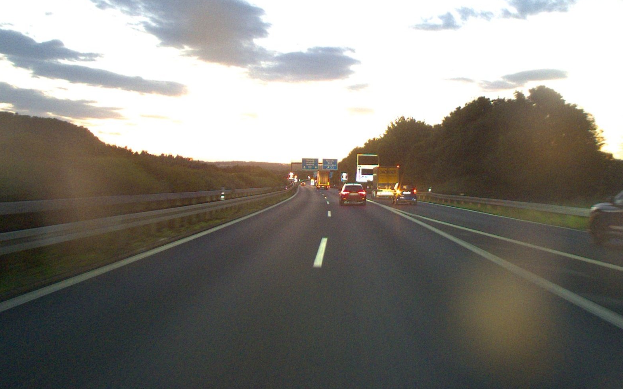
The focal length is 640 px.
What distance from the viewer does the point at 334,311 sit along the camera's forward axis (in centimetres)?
775

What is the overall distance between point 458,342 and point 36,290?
6.25 metres

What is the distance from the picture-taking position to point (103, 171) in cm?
1588

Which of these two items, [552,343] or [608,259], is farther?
[608,259]

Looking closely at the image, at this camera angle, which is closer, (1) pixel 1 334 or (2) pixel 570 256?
(1) pixel 1 334

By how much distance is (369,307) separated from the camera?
8.07m

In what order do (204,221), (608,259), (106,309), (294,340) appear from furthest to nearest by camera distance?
(204,221), (608,259), (106,309), (294,340)

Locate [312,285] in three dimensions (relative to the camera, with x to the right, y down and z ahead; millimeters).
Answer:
(21, 1315, 9797)

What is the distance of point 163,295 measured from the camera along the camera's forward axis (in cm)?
901

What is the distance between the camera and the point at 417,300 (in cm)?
832

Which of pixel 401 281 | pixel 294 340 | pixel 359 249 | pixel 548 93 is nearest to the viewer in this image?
pixel 294 340

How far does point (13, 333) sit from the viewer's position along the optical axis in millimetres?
6691

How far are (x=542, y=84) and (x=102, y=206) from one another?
7235 centimetres

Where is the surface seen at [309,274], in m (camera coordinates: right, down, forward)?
(-0.03, 1.28, 10.86)

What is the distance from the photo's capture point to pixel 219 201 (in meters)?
29.6

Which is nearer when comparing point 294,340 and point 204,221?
point 294,340

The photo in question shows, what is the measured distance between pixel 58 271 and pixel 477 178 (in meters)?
64.9

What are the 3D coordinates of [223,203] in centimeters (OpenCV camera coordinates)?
(-376, 37, 2779)

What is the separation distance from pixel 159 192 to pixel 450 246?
8.48 m

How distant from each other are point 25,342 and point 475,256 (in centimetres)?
944

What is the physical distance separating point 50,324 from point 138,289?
2402mm

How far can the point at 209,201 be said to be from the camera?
26.7 meters

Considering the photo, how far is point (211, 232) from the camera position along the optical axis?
19.9 meters
